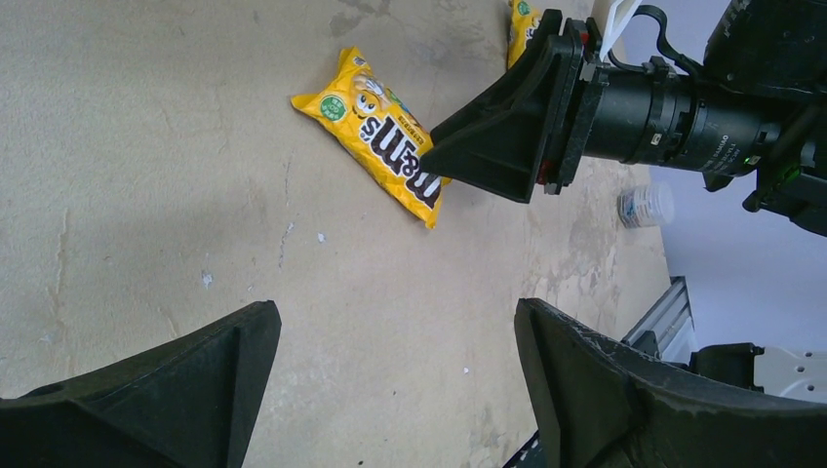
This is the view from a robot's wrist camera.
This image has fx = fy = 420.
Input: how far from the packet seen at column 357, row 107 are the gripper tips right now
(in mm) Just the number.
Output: 160
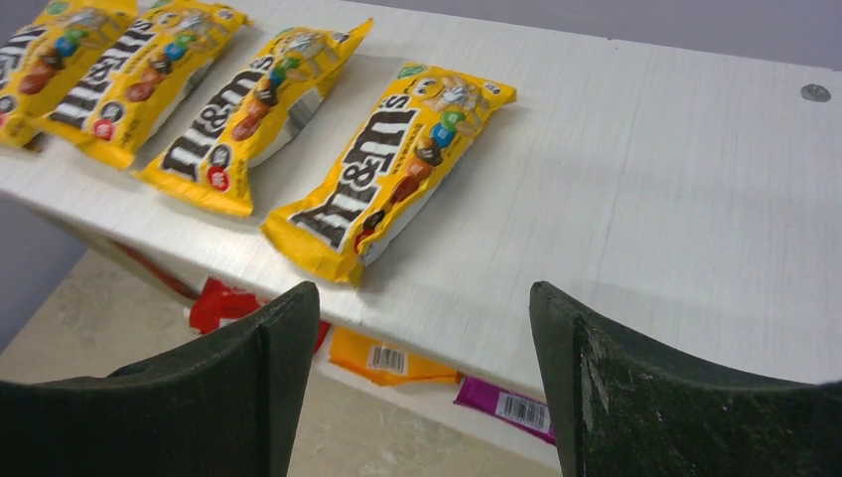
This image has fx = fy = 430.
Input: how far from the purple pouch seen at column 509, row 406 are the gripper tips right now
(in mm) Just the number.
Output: 268
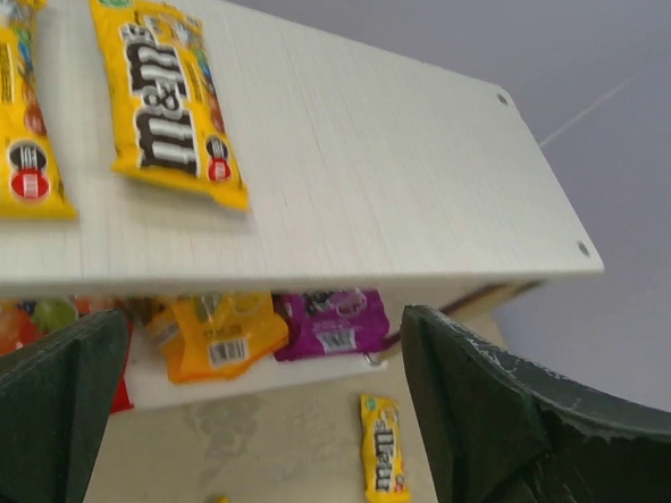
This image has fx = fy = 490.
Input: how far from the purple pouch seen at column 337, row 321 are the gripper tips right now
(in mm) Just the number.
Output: 403
